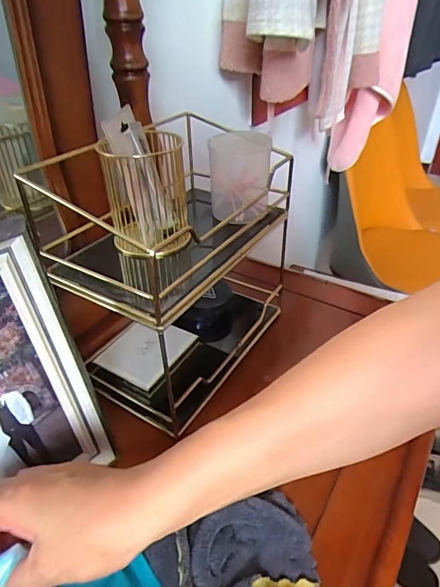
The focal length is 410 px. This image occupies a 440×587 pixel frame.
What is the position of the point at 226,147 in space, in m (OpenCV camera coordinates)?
(0.007, -0.157, 0.442)

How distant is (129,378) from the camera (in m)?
0.47

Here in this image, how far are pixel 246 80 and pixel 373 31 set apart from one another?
1.190ft

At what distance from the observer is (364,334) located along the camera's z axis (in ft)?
0.87

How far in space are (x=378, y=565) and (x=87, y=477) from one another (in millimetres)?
252

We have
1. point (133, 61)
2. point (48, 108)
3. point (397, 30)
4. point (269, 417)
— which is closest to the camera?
point (269, 417)

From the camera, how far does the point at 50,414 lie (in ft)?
1.15

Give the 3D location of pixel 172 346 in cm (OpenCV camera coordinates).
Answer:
(-5.9, 6.7, 51.5)

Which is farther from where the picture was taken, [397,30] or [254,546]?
[397,30]

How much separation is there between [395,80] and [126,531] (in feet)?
3.98

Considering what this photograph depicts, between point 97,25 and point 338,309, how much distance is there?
0.47 meters

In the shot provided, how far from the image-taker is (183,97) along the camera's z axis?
1.10 meters

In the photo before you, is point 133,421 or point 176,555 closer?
point 176,555

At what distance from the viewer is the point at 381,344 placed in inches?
9.98

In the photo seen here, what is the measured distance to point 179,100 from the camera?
3.680 ft

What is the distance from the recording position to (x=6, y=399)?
0.32 meters

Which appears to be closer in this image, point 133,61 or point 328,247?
point 133,61

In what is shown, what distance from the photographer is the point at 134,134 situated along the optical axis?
384 mm

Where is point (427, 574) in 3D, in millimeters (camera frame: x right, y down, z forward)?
(536, 727, 1059)

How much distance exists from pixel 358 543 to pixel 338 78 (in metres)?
0.87

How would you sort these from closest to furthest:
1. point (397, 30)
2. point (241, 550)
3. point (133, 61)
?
point (241, 550), point (133, 61), point (397, 30)

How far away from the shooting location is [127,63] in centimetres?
44.4

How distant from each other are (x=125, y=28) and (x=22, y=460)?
1.407 ft
